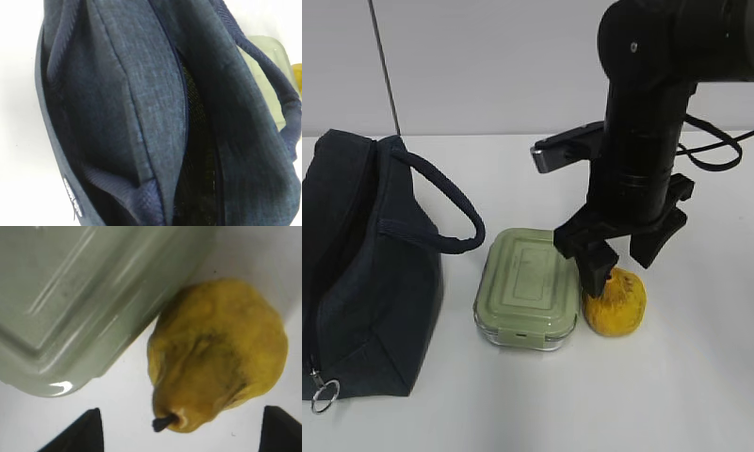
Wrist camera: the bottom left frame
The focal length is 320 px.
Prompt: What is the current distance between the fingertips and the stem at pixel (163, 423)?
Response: ~0.8 cm

